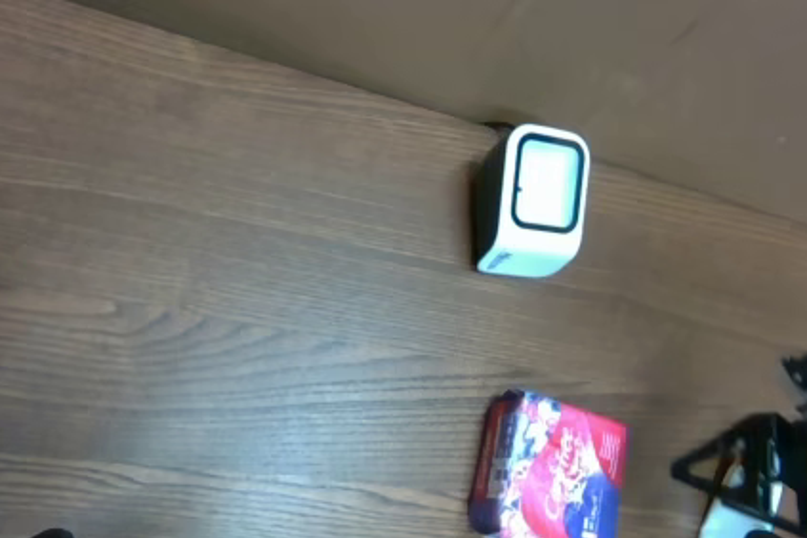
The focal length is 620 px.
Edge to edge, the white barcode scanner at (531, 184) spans 11 cm.
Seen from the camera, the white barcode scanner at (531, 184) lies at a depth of 55 cm.
